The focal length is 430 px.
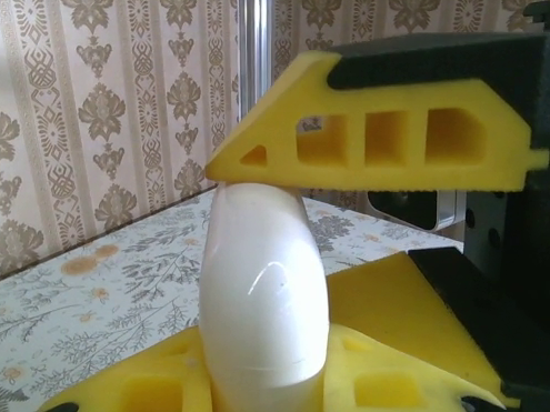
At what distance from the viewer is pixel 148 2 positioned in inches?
21.95

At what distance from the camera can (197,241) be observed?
0.567 metres

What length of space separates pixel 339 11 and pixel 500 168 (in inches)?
24.70

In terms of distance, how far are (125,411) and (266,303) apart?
0.028 meters

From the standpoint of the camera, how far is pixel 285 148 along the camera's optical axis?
0.084 m

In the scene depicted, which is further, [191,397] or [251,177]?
[251,177]

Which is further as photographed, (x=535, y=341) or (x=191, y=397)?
(x=535, y=341)

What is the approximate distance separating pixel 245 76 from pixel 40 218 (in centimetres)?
39.8

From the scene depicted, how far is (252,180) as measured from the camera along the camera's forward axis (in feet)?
0.292

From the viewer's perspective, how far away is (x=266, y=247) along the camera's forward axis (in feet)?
0.215

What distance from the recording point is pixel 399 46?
7.5cm

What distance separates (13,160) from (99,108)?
123 mm

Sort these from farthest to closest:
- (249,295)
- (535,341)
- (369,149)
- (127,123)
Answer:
(127,123) > (535,341) > (369,149) > (249,295)

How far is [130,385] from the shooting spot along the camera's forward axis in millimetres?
68

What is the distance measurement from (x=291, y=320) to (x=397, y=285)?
0.077m

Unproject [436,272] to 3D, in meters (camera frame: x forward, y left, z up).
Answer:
(0.137, -0.050, -0.021)

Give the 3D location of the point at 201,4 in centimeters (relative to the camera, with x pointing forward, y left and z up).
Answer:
(63.1, 11.0, 30.0)

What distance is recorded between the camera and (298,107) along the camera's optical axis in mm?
80

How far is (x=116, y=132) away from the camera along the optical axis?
57.0cm

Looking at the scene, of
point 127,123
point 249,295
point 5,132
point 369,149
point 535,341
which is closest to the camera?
point 249,295

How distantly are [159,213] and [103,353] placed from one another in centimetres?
28.6

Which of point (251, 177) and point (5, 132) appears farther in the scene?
point (5, 132)

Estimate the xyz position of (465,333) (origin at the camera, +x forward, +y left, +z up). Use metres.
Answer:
(0.109, -0.047, -0.032)
